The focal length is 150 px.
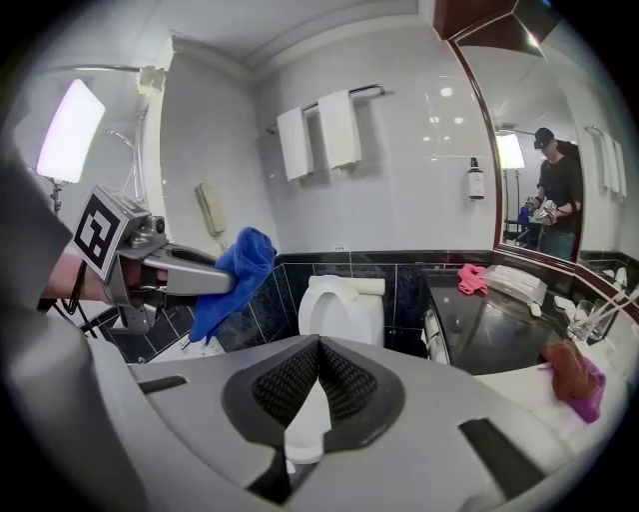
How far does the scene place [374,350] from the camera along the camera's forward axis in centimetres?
8.2

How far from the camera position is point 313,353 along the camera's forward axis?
94mm

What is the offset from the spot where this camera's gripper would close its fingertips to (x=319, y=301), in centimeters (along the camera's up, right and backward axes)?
(-13.1, 0.4, -55.6)

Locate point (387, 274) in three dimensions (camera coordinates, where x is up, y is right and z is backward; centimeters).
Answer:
(-7.1, 34.1, -72.3)

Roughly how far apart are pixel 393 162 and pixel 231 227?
0.80 meters

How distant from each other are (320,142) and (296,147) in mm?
132

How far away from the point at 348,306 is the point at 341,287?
0.270 ft

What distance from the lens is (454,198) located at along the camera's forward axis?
481mm

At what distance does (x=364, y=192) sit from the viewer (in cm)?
63.8

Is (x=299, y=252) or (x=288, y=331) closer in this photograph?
(x=299, y=252)

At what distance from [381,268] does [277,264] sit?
631 mm

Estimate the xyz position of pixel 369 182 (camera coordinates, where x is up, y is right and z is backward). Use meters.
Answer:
(0.350, 0.221, -0.613)

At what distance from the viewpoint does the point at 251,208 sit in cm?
75.4

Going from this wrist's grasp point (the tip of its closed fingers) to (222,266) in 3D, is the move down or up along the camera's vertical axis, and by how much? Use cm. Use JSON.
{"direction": "up", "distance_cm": 4.6}

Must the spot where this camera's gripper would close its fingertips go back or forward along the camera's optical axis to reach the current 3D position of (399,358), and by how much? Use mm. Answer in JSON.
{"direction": "back", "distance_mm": 37}

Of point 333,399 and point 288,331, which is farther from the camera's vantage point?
point 288,331

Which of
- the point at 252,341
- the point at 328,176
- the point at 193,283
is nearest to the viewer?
the point at 193,283

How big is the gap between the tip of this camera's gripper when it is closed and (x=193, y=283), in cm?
12.9

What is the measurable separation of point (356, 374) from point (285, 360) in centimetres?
3.8

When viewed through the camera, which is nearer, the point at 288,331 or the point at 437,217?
the point at 437,217

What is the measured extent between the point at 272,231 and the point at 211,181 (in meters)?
0.45

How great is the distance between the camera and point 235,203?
0.66 meters

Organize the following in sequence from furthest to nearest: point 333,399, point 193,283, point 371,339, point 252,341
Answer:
point 252,341 > point 371,339 > point 193,283 > point 333,399

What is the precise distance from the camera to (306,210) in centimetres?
79.4

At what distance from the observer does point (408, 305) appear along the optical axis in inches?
28.60

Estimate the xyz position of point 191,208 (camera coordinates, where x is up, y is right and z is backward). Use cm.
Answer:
(20.8, -51.8, -47.4)

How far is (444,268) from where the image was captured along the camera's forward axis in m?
0.59
